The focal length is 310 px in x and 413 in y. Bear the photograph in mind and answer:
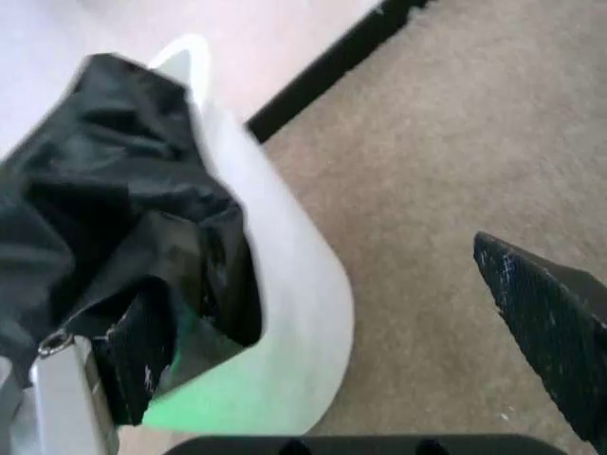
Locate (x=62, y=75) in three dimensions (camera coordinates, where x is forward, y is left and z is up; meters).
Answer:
(0.535, 0.420, 0.205)

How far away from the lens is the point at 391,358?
0.333 metres

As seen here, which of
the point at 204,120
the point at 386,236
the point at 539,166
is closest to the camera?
the point at 204,120

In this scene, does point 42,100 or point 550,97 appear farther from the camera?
point 42,100

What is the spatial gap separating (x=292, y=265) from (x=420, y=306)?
0.516 feet

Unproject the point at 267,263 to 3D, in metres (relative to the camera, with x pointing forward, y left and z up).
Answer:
(0.241, 0.026, -0.019)

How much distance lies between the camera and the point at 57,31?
1.613 ft

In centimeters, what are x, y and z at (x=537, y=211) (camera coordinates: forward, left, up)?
(30.1, -23.5, 1.4)

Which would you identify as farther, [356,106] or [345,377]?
[356,106]

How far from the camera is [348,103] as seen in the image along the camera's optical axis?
541 mm

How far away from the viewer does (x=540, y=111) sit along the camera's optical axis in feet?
1.100

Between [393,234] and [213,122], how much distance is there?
261mm

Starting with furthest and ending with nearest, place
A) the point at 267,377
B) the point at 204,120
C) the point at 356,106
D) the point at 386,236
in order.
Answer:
the point at 356,106 → the point at 386,236 → the point at 267,377 → the point at 204,120

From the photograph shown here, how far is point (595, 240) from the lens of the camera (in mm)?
265

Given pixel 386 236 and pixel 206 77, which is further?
pixel 386 236

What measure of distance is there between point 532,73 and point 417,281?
9.03 inches

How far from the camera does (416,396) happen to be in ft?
0.994

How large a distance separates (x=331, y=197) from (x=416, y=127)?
144 mm

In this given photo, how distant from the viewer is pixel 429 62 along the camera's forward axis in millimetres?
462

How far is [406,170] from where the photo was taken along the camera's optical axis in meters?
0.415

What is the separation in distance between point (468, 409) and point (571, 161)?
20.9 cm

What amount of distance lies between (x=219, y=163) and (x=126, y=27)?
1.402ft

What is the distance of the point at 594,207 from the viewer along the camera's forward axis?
0.274 metres
